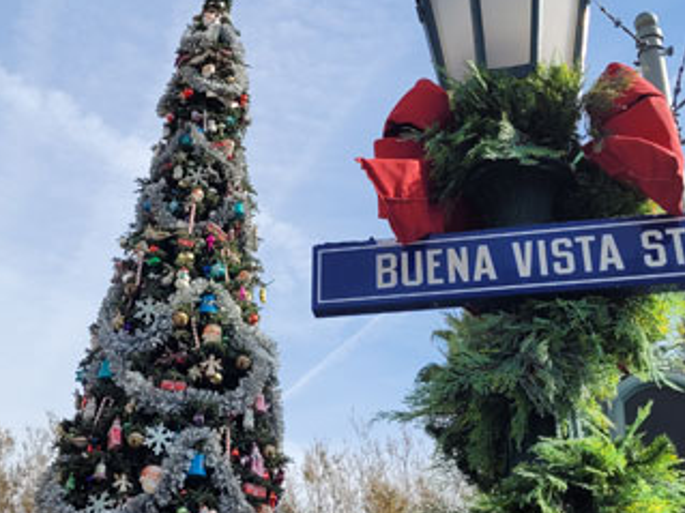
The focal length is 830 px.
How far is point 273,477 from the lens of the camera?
7804mm

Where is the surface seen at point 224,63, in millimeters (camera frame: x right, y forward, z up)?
(-1433, 9978, 2333)

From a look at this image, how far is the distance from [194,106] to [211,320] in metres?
2.90

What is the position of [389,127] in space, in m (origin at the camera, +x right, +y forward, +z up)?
(0.15, 2.77, 0.43)

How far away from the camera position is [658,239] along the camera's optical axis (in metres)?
2.30

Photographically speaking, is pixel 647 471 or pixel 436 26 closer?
pixel 647 471

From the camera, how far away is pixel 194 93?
9.59 metres

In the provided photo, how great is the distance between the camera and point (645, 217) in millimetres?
2336

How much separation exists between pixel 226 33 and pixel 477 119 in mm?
8238

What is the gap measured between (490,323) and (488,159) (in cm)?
48

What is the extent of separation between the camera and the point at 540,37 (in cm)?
257

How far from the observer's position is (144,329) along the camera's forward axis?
788cm

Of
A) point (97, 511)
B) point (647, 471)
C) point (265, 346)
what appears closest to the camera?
point (647, 471)

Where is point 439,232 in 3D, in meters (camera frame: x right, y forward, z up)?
(0.28, 2.47, 0.07)

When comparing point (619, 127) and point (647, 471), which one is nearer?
point (647, 471)

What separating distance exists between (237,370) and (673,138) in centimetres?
606

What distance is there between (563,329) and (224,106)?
311 inches

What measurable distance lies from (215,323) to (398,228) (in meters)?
5.74

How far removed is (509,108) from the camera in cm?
251

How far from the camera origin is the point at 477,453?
7.49 feet

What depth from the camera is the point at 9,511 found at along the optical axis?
17091 millimetres

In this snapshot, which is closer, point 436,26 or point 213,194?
point 436,26

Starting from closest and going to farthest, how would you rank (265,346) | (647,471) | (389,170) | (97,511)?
(647,471) < (389,170) < (97,511) < (265,346)
